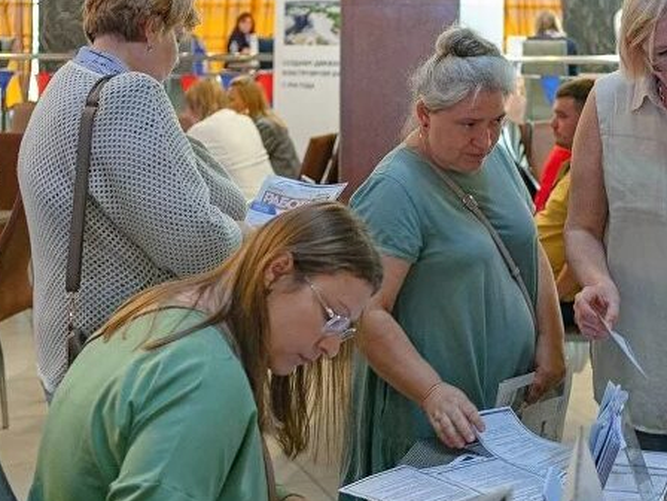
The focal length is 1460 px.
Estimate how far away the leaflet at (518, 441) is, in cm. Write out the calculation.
Edge pixels: (479, 412), (560, 468)
Actual size ≈ 16.4 cm
Size in pixels = √((560 - 479)² + (468 - 412)²) = 98 px
Depth = focal length × actual size / size in pixels = 1460 × 16.4 / 98 = 244.3 cm
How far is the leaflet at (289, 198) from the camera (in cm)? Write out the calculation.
Edge pixels: (244, 218), (346, 184)
Actual size ≈ 22.1 cm
Size in pixels = √((346 - 244)² + (218 - 184)²) = 108 px
Depth = focal length × actual size / size in pixels = 1460 × 22.1 / 108 = 298.8 cm
